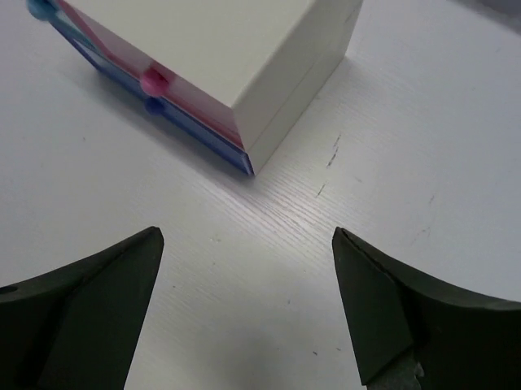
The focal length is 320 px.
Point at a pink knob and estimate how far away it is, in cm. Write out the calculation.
Position in the image: (155, 84)
Edges: (143, 73), (163, 93)
Span in pixels = √((163 − 143)² + (93 − 73)²) = 28 px
Physical span ≈ 1.8 cm
Distance from the camera = focal length × physical span / span in pixels = 320 × 1.8 / 28 = 20.6 cm
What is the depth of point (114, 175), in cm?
34.1
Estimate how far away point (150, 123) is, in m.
0.349
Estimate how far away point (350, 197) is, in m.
0.322
